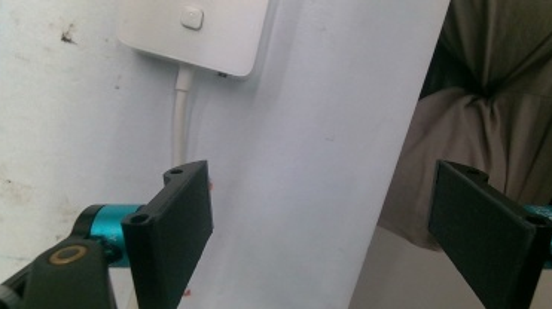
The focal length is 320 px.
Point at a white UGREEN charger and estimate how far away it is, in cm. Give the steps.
Position in the image: (200, 33)
Opposite edges: (119, 38), (259, 38)
Size in the image = 259 − 119 = 140 px
Real size ≈ 8.5 cm
Depth = focal length × real size / size in the image = 320 × 8.5 / 140 = 19.4 cm
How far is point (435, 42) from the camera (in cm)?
25.0
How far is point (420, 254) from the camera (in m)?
1.098
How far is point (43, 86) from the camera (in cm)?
22.0
